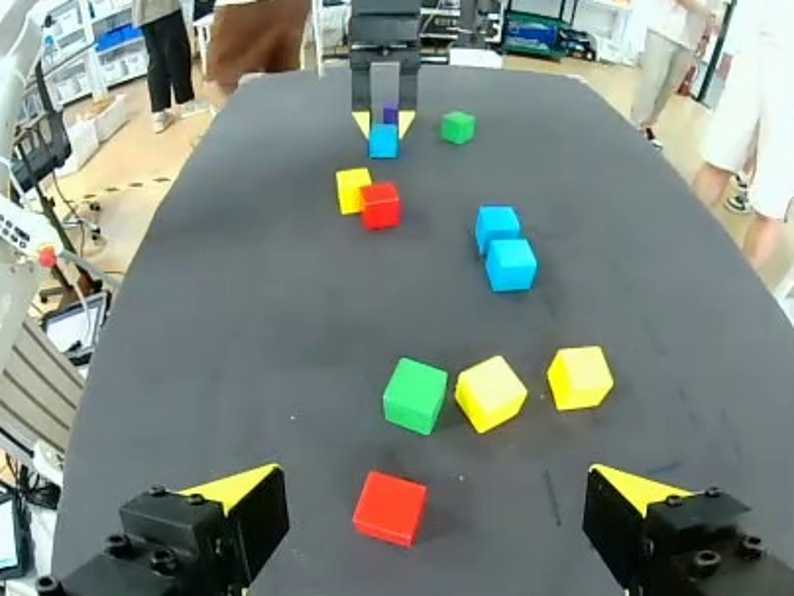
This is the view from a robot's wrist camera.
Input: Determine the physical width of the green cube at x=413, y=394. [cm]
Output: 3.2
